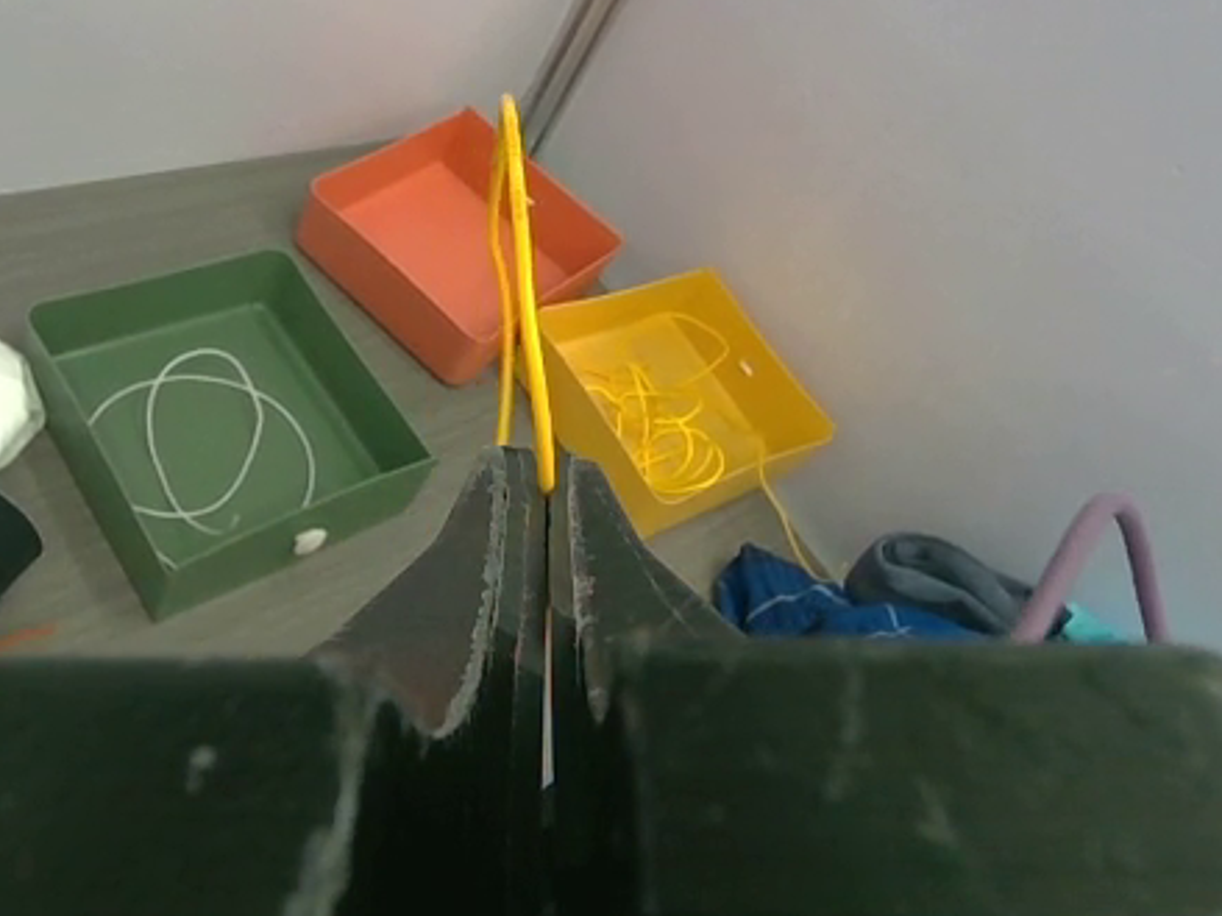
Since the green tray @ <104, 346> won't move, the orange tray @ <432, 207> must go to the left in the image to meet it.
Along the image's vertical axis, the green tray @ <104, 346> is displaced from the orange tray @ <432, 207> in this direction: down.
